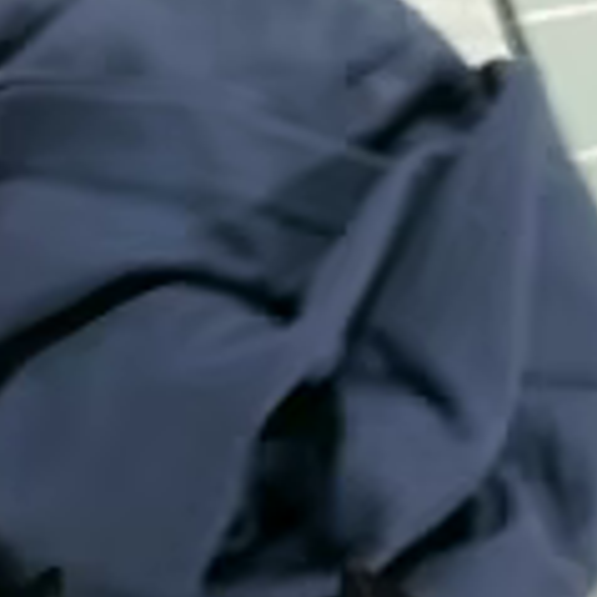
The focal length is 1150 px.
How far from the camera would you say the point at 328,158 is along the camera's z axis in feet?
0.861

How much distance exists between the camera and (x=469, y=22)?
1.249ft

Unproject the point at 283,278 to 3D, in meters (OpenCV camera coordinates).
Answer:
(-0.003, -0.004, 0.254)

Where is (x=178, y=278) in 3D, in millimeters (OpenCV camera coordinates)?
(-26, -4, 247)

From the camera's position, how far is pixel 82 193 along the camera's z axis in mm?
244

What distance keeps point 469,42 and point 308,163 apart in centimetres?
13.7

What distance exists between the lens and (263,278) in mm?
251

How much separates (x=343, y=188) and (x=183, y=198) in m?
0.038

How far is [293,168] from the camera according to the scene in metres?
0.260

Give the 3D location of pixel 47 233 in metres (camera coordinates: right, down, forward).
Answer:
(-0.052, -0.014, 0.238)

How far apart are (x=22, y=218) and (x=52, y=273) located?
1.4cm

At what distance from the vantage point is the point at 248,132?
255 mm

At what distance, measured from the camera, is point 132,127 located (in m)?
0.245

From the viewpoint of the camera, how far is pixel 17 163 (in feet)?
0.793

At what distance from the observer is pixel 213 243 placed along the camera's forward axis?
25.0 centimetres
